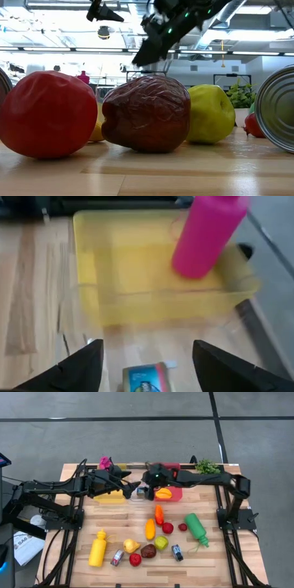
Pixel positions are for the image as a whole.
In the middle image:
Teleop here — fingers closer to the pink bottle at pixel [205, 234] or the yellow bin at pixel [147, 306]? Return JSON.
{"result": "yellow bin"}
